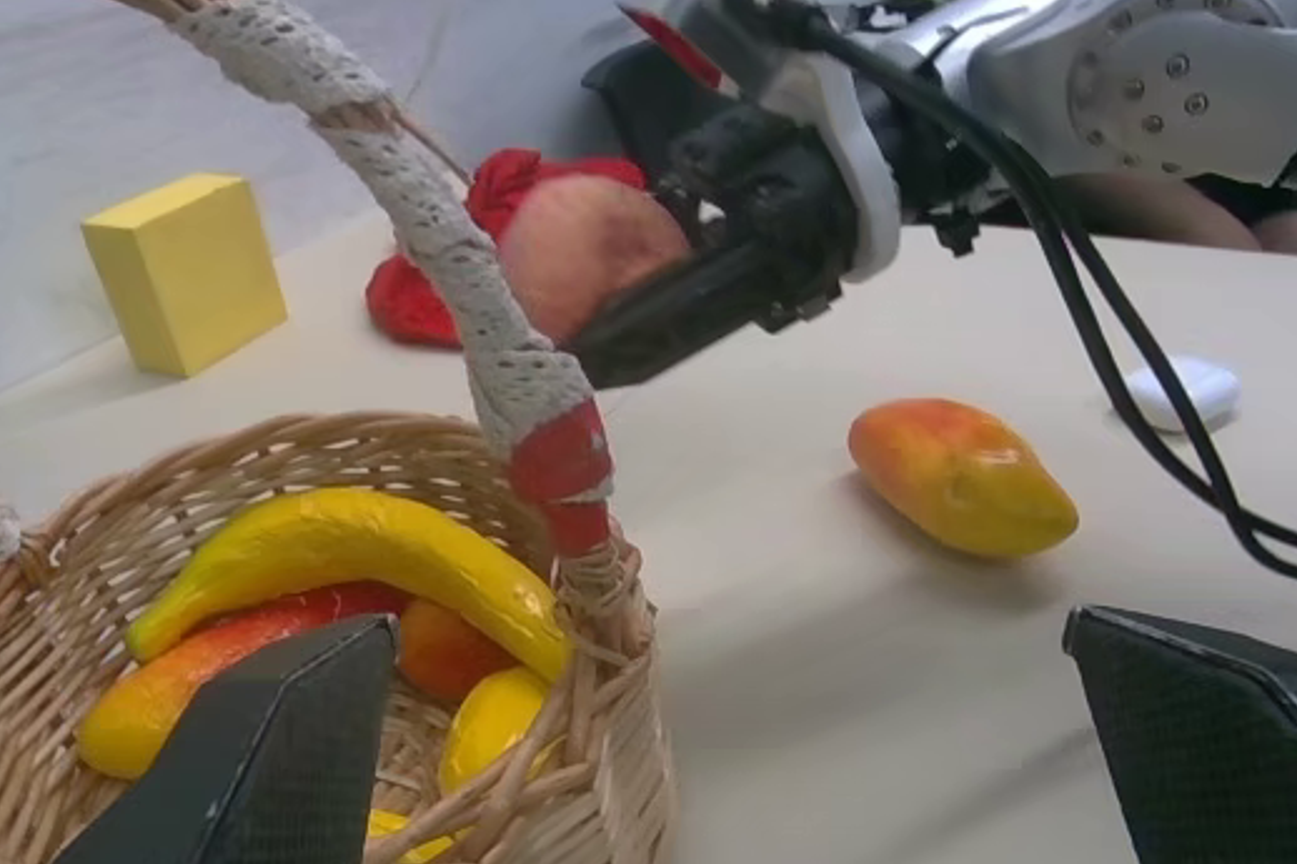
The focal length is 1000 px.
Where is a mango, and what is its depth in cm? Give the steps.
Position in the image: (935, 457)
Edges: (916, 524), (1010, 430)
Span in the image = √((1010 - 916)² + (524 - 430)²) = 133 px
True span ≈ 5.6 cm
Depth = focal length × true span / span in the image = 1000 × 5.6 / 133 = 42.1 cm
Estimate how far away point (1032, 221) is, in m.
0.280
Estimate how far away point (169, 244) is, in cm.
67.7
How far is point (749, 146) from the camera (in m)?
0.271
